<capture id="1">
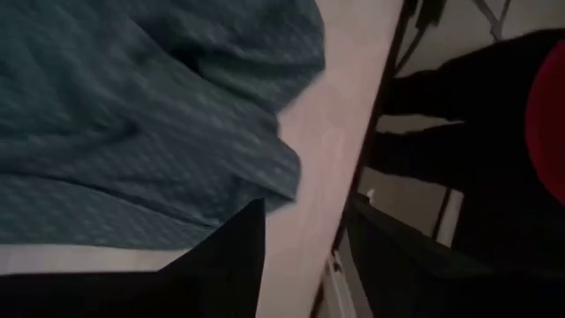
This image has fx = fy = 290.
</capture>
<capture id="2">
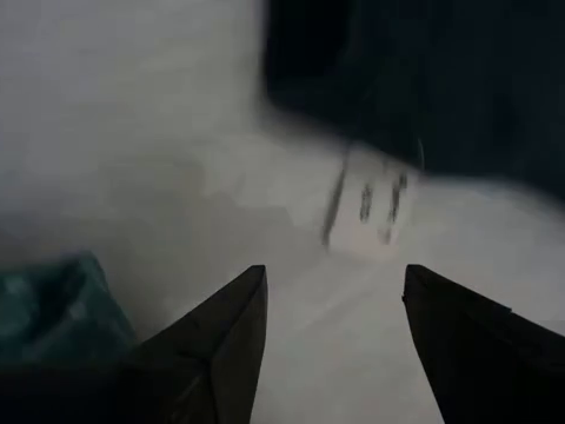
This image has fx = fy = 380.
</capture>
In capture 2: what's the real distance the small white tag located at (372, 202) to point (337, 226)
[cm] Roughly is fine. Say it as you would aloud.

two centimetres

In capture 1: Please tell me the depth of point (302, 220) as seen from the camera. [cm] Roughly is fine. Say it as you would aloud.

twenty-eight centimetres

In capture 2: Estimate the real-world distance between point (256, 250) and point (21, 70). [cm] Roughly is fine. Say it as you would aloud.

eleven centimetres

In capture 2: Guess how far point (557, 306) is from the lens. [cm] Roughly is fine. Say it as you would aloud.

twenty-three centimetres

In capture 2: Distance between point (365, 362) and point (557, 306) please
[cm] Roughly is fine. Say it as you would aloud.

fourteen centimetres

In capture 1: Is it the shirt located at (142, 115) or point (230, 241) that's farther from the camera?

the shirt located at (142, 115)

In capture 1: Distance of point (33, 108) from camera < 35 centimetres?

yes

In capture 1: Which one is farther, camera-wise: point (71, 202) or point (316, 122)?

point (316, 122)

